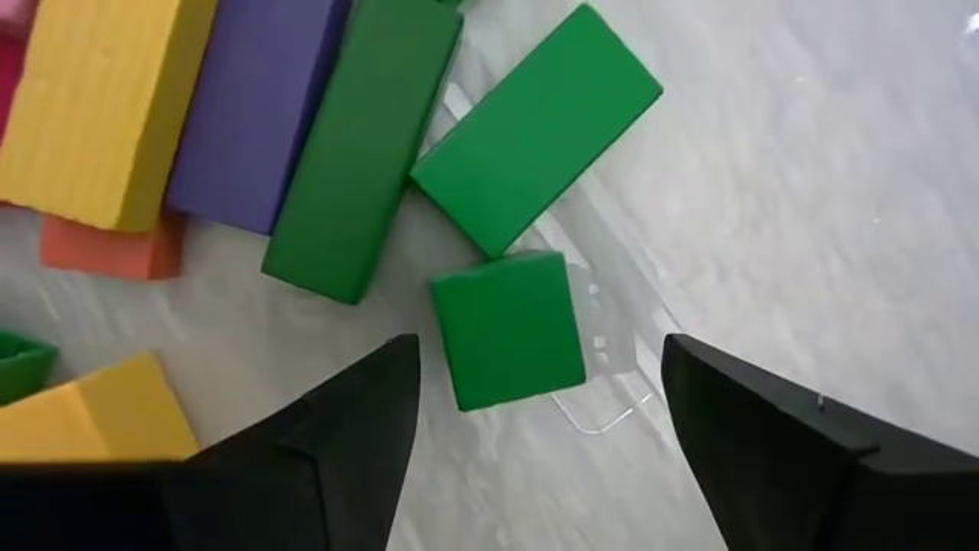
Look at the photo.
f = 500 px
Input: Approaching the short green block at 508,331 to sweep it apart from the purple block at 251,106: come at it from the left or right, in camera terms?
Output: Left
Input: Moving rightward in the image from the purple block at 251,106, is the gripper heading away from or toward the short green block at 508,331?
Output: Toward
